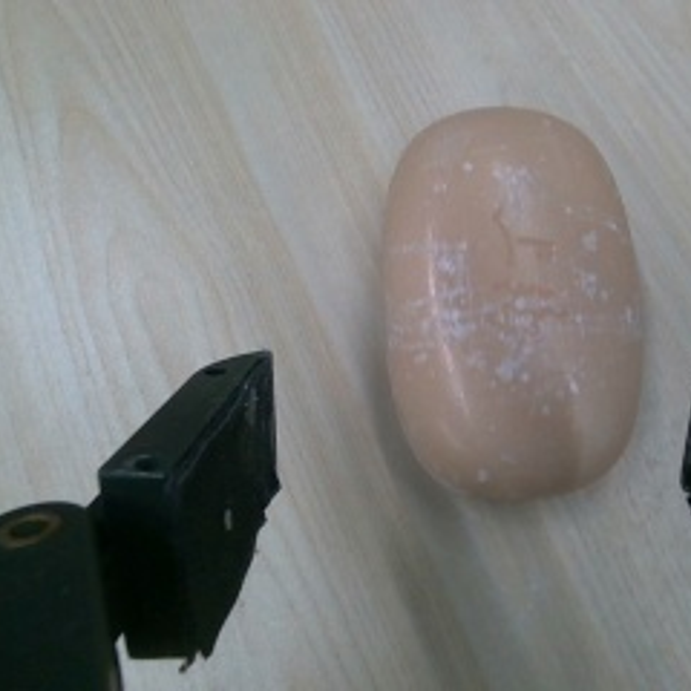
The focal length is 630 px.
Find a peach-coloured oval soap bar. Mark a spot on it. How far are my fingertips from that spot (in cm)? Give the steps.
Where the fingertips would meet: pixel (468, 393), depth ≈ 11.2 cm
Peach-coloured oval soap bar: pixel (511, 280), depth ≈ 13.2 cm
Ahead = object depth - fingertip depth = 13.2 - 11.2 = 2.0 cm
Right of the fingertips ≈ 1.1 cm
Down from the fingertips ≈ -2.2 cm
Total distance = √(ahead² + right² + down²) = √(2.0² + 1.1² + (-2.2)²) = 3.2 cm
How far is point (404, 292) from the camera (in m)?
0.13
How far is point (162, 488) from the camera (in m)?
0.06
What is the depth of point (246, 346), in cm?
15.3
